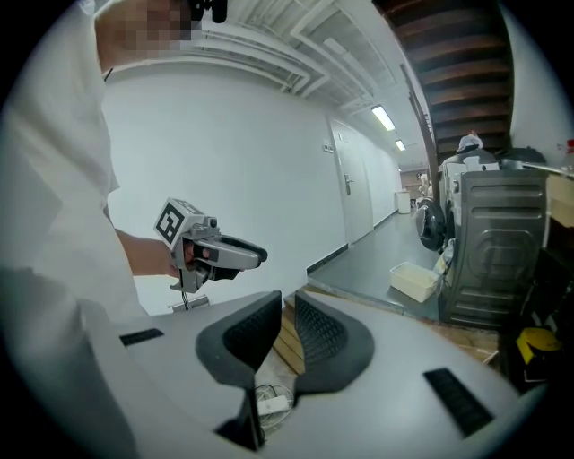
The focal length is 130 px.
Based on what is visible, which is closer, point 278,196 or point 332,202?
point 278,196

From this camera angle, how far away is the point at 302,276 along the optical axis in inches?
56.87

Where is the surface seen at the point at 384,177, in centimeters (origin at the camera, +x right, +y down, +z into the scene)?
(274.3, -135.0, 324.9)

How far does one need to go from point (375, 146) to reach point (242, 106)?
3.551 meters

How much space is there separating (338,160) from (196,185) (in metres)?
1.850

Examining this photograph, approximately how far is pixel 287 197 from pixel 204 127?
957 millimetres

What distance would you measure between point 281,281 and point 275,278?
0.267 ft

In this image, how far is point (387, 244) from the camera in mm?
1834

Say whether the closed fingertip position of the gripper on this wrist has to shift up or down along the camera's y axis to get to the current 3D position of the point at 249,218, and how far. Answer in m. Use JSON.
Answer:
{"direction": "up", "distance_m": 0.112}

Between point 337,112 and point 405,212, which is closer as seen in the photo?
point 337,112

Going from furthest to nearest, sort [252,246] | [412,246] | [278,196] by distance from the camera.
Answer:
1. [412,246]
2. [278,196]
3. [252,246]

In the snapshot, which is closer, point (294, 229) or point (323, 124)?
point (294, 229)

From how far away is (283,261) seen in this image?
1294 mm

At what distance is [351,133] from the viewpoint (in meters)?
2.176

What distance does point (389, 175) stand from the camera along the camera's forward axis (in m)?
3.681

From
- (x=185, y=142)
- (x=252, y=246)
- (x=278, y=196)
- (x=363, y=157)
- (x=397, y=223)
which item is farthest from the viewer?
(x=397, y=223)

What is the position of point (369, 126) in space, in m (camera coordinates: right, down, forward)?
(2.181, -2.647, 2.824)

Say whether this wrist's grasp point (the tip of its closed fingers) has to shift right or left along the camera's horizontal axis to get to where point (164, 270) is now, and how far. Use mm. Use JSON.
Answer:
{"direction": "left", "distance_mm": 218}

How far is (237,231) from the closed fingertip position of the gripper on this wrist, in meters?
1.007

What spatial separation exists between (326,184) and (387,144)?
4.501 metres

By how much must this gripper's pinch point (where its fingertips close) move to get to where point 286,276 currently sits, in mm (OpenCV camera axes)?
(-4, 464, 1210)

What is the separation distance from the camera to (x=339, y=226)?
184.8 cm

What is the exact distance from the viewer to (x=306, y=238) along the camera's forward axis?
57.57 inches

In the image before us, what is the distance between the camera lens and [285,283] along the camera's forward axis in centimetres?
131.0

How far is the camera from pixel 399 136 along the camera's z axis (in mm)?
3150

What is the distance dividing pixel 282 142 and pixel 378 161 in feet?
10.358

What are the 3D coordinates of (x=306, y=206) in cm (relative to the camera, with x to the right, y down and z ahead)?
(20.3, -20.6, 145.8)
